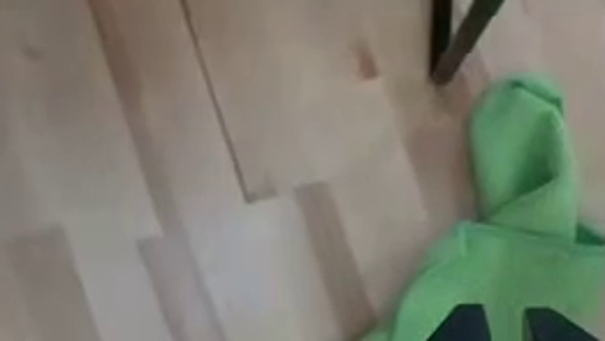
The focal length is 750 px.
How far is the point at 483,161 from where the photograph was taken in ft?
1.28

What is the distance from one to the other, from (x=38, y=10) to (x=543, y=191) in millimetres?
271

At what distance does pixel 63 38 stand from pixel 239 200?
120mm

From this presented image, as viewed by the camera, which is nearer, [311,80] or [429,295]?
[429,295]

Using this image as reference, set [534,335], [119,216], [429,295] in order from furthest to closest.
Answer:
[119,216], [429,295], [534,335]

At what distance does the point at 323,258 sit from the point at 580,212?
14.1 cm

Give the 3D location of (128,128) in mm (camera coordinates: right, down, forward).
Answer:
(-85, -20, 407)

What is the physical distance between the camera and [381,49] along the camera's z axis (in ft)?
1.34

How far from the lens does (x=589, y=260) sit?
1.172ft

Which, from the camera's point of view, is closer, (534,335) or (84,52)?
(534,335)

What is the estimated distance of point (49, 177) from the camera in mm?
405

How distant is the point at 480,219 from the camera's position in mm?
391

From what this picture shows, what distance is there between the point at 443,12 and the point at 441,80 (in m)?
0.04

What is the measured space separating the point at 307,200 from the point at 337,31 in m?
0.09

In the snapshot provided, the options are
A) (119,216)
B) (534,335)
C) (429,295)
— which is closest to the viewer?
(534,335)

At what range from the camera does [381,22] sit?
1.351ft

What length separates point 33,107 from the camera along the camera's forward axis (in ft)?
1.35

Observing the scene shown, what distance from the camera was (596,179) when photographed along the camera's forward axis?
0.40m

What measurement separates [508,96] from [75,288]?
0.24 m

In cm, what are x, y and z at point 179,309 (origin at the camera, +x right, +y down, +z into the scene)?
(-5.9, 7.0, 39.4)

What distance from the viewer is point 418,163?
1.313 ft

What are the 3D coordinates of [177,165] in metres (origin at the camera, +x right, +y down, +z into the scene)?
(-0.061, -0.002, 0.404)

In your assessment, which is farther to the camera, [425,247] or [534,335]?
[425,247]
